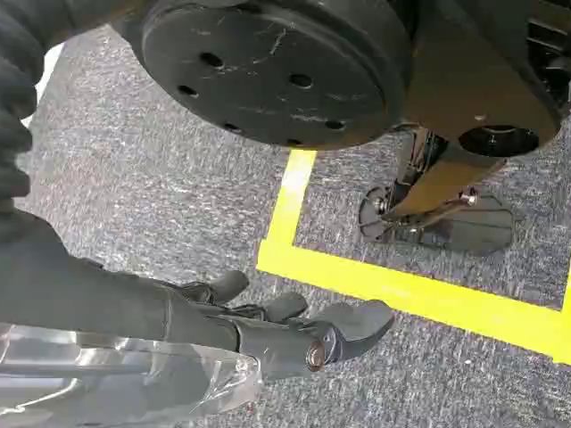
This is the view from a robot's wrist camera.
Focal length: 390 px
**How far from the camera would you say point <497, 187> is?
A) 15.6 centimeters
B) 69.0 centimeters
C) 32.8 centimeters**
B)

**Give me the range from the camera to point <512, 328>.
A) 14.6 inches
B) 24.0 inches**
B)

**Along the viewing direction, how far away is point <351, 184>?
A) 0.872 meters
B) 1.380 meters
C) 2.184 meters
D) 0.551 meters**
A)

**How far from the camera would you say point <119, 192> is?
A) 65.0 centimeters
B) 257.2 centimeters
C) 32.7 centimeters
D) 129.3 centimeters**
D)

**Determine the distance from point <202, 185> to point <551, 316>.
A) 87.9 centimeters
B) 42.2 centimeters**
A)

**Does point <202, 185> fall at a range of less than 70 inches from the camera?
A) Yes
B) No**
A)

